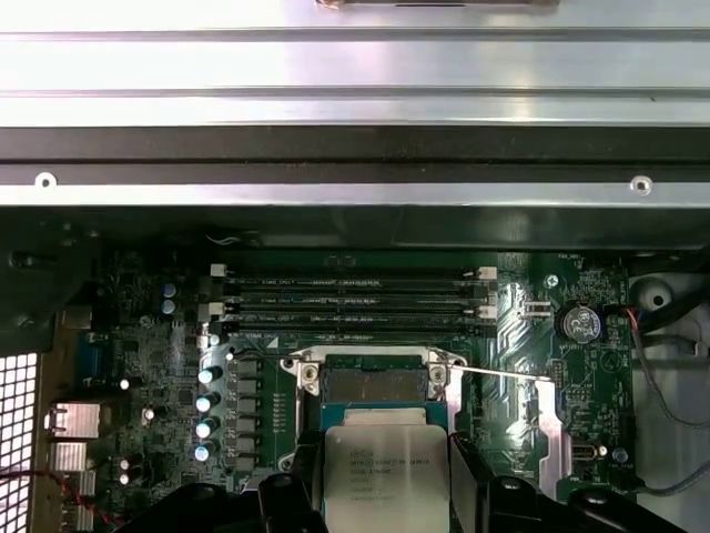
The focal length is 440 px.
Tell me if the spot at (318, 299) is beyond 60cm from the camera.
(A) Yes
(B) No
(B) No
The spot at (247, 150) and the spot at (492, 400): which is further from the camera?
(A) the spot at (247, 150)
(B) the spot at (492, 400)
(B) the spot at (492, 400)
Does the camera see the spot at (665, 182) at a greater distance than the spot at (290, 277)?
(A) Yes
(B) No
(B) No
